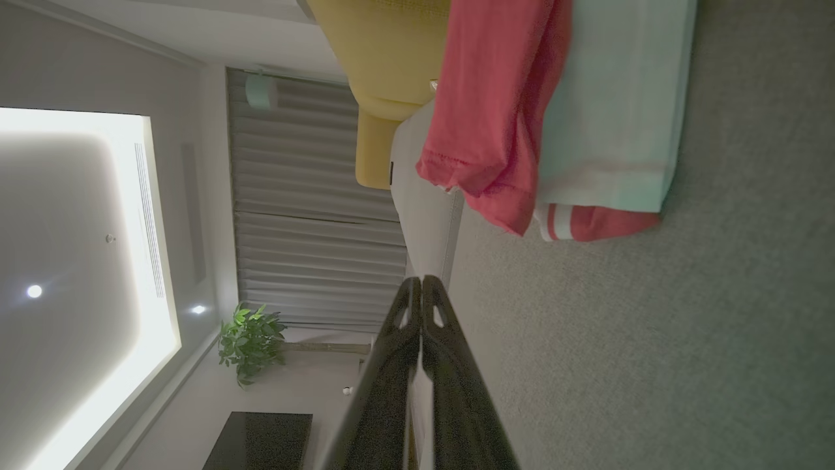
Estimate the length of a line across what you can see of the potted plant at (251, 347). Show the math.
Actual span ≈ 74.4 cm
Edge pixels: (249, 383), (253, 312)
Span in the image = √((253 − 249)² + (383 − 312)²) = 71 px
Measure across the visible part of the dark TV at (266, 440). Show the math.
Actual span ≈ 70.7 cm
Edge pixels: (216, 440), (306, 440)
Span in the image = 306 − 216 = 90 px
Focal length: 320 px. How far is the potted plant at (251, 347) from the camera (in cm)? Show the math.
Depth = focal length × actual span ÷ span in the image = 320 × 74.4 ÷ 71 = 335.3 cm
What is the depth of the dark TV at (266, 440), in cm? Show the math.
Depth = focal length × actual span ÷ span in the image = 320 × 70.7 ÷ 90 = 251.4 cm
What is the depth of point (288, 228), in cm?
385.3
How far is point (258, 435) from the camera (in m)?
2.645
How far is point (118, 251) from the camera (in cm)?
247.2
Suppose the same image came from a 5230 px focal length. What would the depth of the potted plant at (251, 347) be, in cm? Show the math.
Depth = focal length × actual span ÷ span in the image = 5230 × 74.4 ÷ 71 = 5480.5 cm
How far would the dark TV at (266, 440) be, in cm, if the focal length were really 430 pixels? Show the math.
Depth = focal length × actual span ÷ span in the image = 430 × 70.7 ÷ 90 = 337.8 cm
